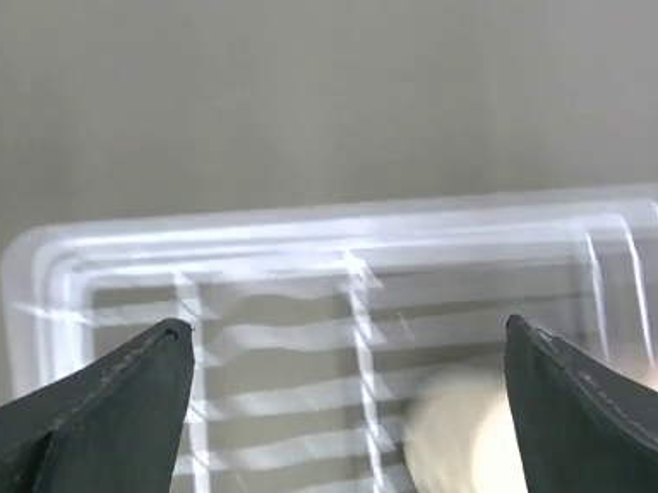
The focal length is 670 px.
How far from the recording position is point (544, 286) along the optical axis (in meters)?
0.497

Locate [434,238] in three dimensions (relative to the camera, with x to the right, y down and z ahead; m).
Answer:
(0.075, -0.005, 0.474)

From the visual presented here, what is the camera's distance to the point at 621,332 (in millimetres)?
516

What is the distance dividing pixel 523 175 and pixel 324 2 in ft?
0.636

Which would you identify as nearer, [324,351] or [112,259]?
[112,259]

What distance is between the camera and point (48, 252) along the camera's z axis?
1.306 ft

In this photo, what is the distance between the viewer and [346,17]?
0.475m

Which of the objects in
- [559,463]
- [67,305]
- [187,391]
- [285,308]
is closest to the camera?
[559,463]

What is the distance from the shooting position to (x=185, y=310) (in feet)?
1.369

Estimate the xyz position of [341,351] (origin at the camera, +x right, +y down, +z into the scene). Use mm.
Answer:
(9, 70, 446)

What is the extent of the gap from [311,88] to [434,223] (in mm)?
128

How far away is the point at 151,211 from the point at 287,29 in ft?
0.512

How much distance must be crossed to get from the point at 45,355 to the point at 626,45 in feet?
1.631

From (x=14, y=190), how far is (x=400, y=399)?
0.278 metres

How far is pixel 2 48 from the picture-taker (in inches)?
15.93

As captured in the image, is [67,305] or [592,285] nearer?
[67,305]

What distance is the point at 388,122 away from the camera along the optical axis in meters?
0.475

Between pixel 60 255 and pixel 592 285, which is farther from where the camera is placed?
pixel 592 285

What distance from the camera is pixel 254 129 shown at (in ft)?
1.461

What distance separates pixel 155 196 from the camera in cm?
42.2

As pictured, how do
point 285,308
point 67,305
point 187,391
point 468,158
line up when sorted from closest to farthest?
point 187,391
point 67,305
point 285,308
point 468,158

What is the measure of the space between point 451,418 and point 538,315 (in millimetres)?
139

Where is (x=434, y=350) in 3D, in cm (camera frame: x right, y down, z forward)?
(7.4, 7.2, 46.5)
